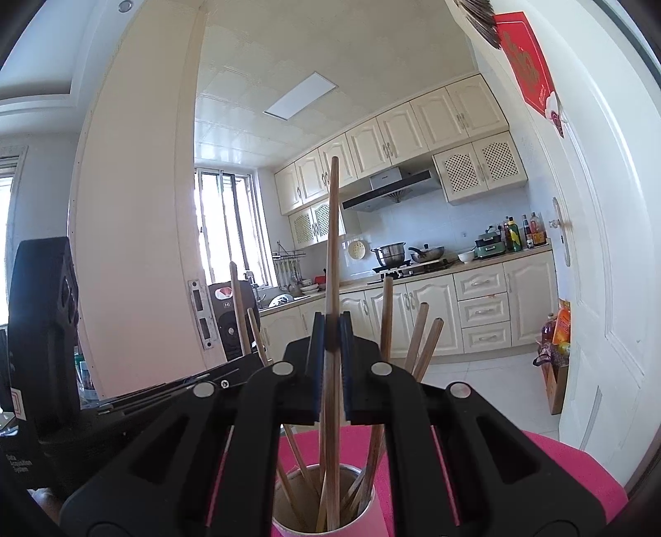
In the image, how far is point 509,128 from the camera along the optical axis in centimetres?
156.5

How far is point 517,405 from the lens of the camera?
95.5cm

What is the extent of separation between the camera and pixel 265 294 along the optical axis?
8.450 feet

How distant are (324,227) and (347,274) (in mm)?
624

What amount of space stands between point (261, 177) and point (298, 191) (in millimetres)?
515

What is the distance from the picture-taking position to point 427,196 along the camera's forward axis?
234.7 cm

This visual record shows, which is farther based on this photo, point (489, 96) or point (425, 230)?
point (425, 230)

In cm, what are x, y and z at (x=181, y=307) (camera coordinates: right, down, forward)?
(-29.5, 10.4, 42.9)

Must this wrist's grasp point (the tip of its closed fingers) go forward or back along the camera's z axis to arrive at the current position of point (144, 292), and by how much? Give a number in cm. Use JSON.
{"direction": "forward", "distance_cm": 24.3}

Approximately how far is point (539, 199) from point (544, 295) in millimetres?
701

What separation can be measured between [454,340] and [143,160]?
2186mm

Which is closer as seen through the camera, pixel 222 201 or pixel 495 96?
pixel 495 96

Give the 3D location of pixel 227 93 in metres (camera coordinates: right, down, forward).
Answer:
(-0.784, -1.199, 1.503)

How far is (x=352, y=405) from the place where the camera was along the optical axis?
0.068 metres

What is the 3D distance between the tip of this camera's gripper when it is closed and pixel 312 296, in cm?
227.4

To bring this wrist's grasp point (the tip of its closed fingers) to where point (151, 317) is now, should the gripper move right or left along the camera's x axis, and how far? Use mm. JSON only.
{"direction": "left", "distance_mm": 332}

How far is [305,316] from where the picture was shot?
223.4cm

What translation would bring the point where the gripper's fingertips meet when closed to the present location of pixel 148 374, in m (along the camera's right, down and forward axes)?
(-0.334, 0.180, 0.205)

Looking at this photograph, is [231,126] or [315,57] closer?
[315,57]

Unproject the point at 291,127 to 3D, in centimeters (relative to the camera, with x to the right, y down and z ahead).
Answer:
(-39.7, -122.7, 224.1)

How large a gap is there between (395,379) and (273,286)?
110.83 inches

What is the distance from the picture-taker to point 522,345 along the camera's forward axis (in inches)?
57.71

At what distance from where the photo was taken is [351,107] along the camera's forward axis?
208.6 cm

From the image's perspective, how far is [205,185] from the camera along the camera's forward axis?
8.139ft

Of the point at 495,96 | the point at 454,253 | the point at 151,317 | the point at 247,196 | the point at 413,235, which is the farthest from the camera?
the point at 247,196

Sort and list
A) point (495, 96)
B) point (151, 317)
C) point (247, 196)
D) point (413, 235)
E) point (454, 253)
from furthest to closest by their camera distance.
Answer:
1. point (247, 196)
2. point (413, 235)
3. point (454, 253)
4. point (495, 96)
5. point (151, 317)

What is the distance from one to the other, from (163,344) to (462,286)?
191.3 centimetres
